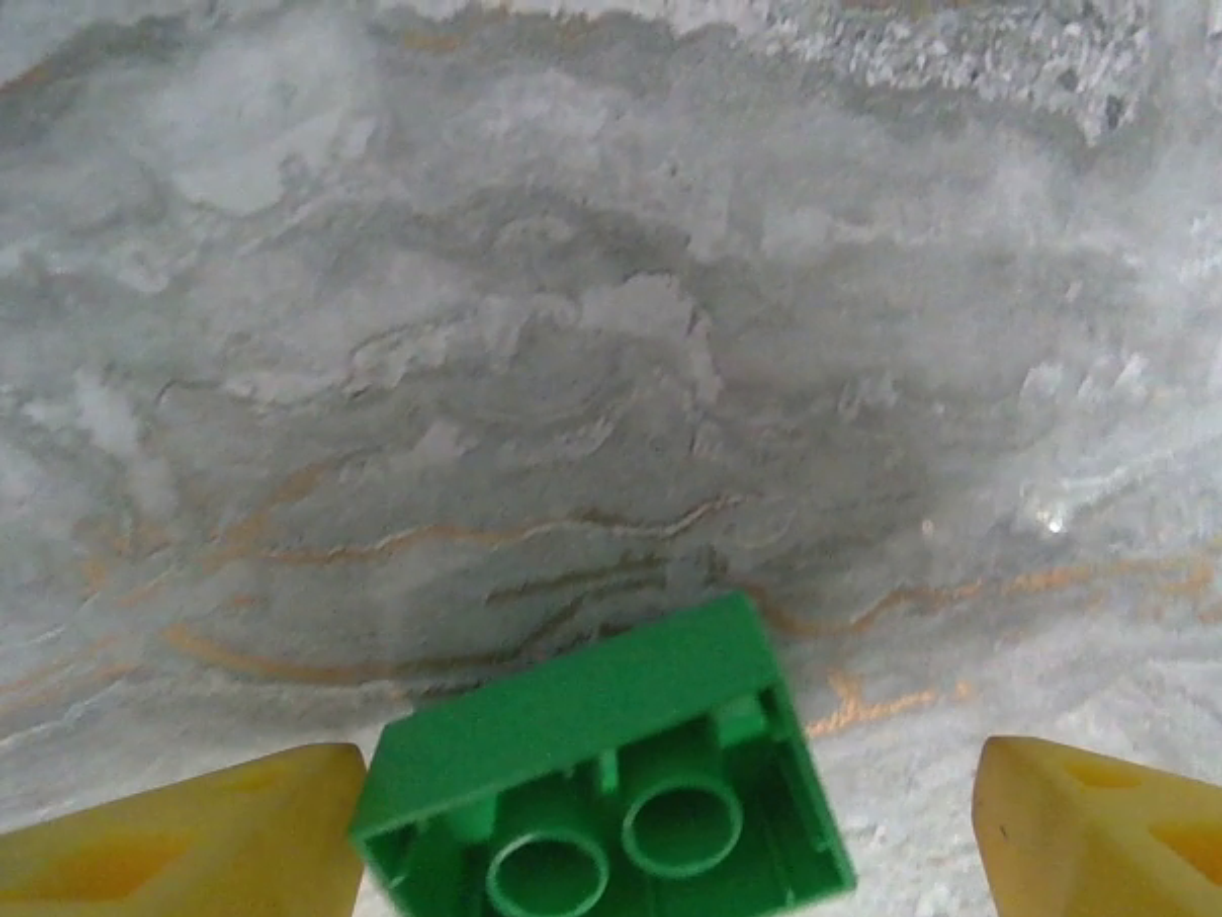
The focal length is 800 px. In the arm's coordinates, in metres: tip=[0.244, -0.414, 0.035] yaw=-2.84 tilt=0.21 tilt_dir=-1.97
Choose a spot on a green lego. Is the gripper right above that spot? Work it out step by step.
Green lego: pixel (609, 808)
Spot straight below the gripper: (668, 785)
Error right in the image: about -0.007 m
Error up in the image: about -0.001 m
Image right, in the arm's axes = (cos(yaw), sin(yaw)) = (cos(-2.84), sin(-2.84)) = (-0.955, -0.297)
Image up, in the arm's axes = (-sin(yaw), cos(yaw)) = (0.297, -0.955)
Move = error right * image right + error up * image up = -0.007 * (-0.955, -0.297) + (-0.001) * (0.297, -0.955) = (0.006, 0.003) m
Target = tip + move = (0.244, -0.414) + (0.006, 0.003) = (0.250, -0.411) m
Distance to move = sqrt(0.006^2 + 0.003^2) = 0.007 m
Lined up (within 0.02 m)? 0.007 < 0.02, so yes
